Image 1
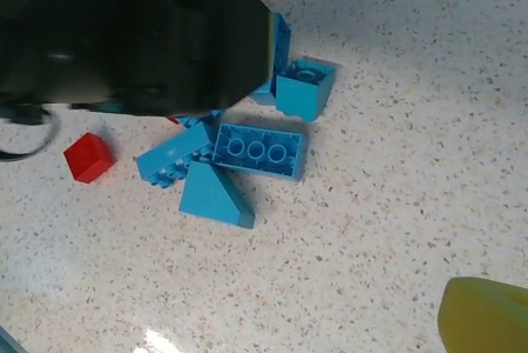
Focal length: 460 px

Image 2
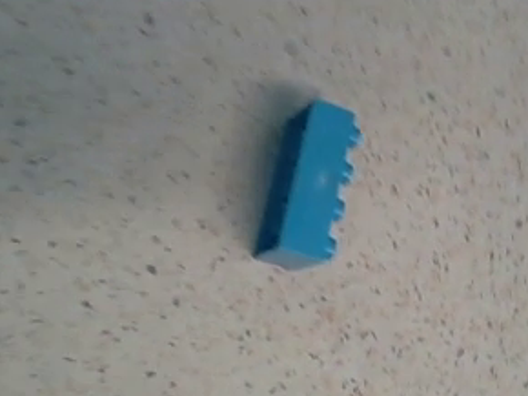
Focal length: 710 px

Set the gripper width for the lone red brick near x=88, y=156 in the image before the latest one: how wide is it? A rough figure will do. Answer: 0.04 metres
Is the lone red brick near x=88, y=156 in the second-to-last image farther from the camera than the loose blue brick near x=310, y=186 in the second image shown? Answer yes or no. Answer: yes
